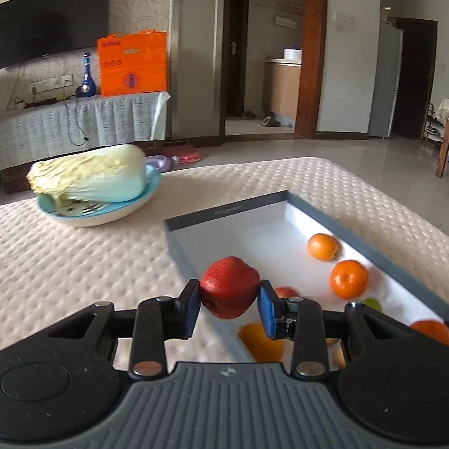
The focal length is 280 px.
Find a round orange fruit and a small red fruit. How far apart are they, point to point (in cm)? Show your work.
Round orange fruit: pixel (348, 277), depth: about 23.7 cm
Small red fruit: pixel (229, 284), depth: about 13.6 cm
Gap in the image plane: about 11.3 cm
Depth gap = 23.7 - 13.6 = 10.1 cm
Total distance = sqrt(gap in the image plane^2 + depth gap^2) = sqrt(11.3^2 + 10.1^2) = 15.2 cm
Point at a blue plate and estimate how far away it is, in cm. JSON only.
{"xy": [100, 216], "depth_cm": 32.7}
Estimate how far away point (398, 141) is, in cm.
315.4
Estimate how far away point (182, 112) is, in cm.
200.3
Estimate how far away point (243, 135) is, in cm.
250.6
